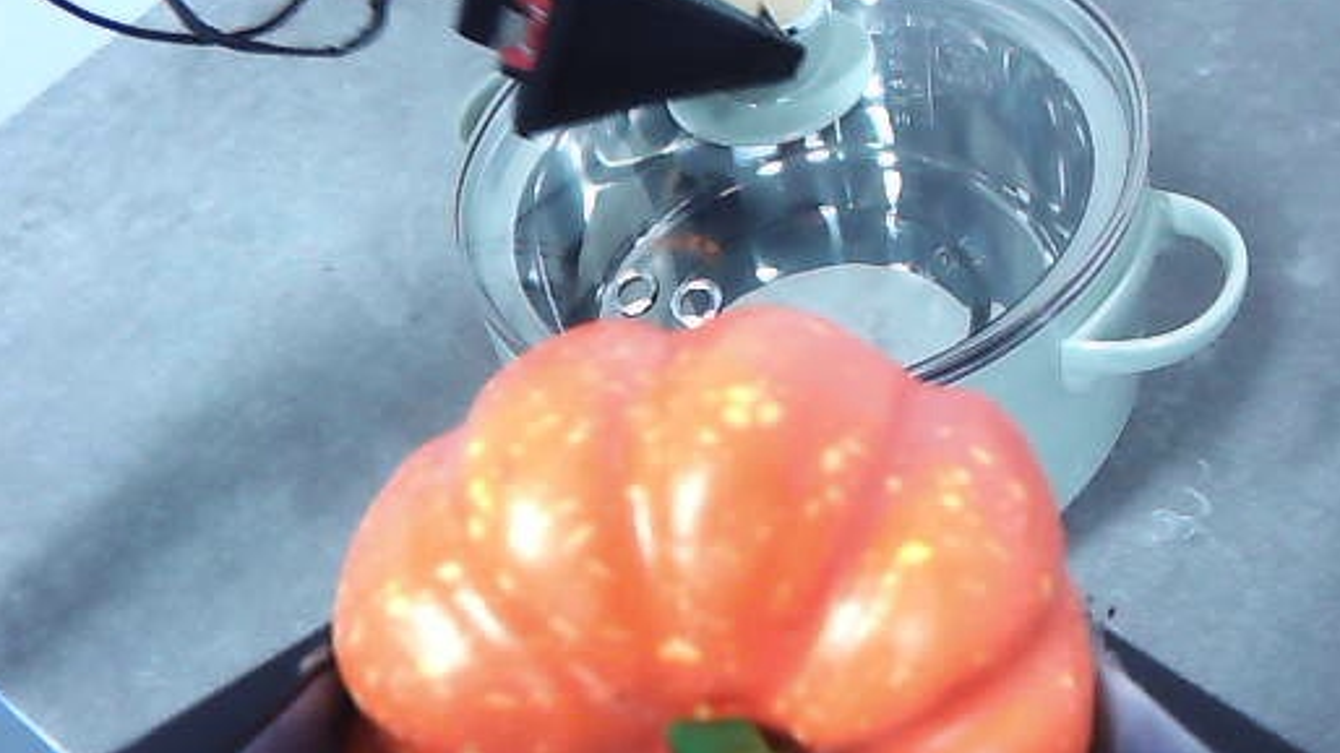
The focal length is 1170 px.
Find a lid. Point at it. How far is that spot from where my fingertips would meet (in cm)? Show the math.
Where the fingertips would meet: pixel (713, 644), depth ≈ 13.4 cm
Lid: pixel (939, 181), depth ≈ 50.3 cm
Ahead = object depth - fingertip depth = 50.3 - 13.4 = 36.9 cm
Right of the fingertips ≈ 9.6 cm
Down from the fingertips ≈ -12.7 cm
Total distance = √(ahead² + right² + down²) = √(36.9² + 9.6² + (-12.7)²) = 40.2 cm
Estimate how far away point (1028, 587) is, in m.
0.11
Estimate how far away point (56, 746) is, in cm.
48.8
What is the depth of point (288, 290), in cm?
63.2
